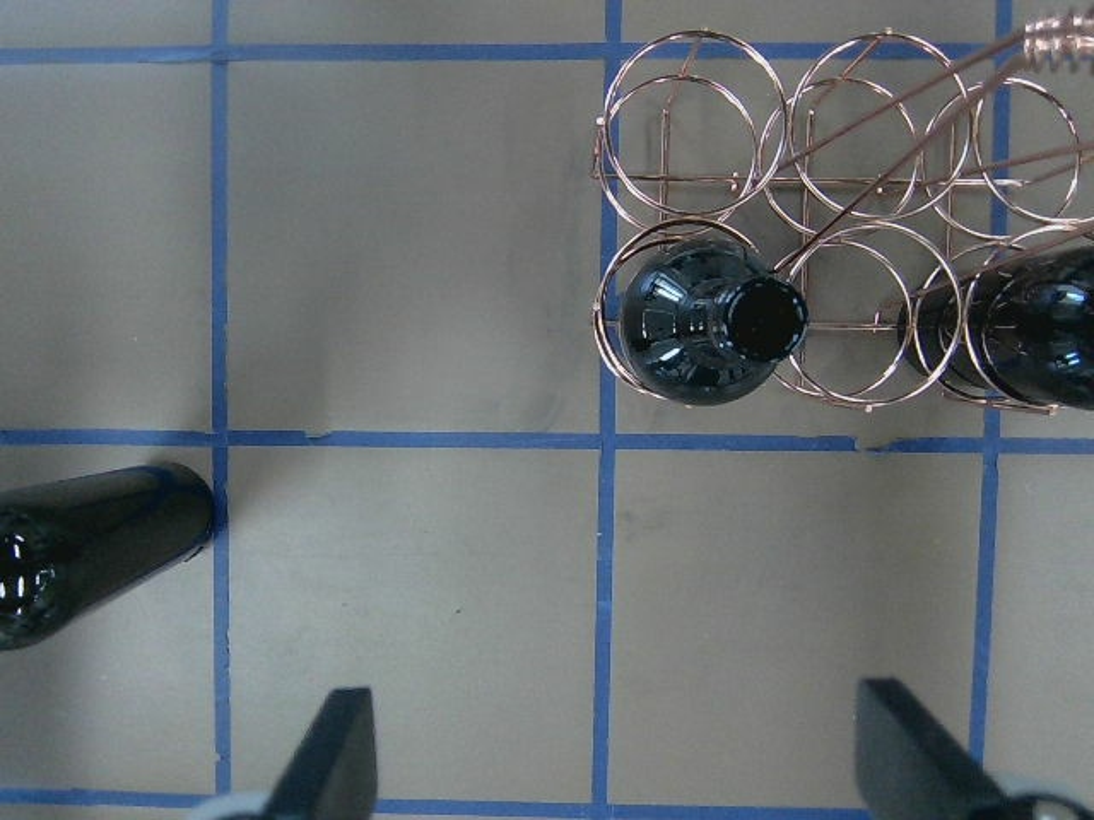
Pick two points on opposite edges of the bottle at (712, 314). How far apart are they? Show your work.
Real size ≈ 6.9 cm
Edge pixels: (646, 386), (761, 262)
Size in the image = √((761 − 646)² + (386 − 262)²) = 169 px
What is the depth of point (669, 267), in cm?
33.0
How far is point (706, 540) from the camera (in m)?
0.497
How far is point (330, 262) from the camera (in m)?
0.493
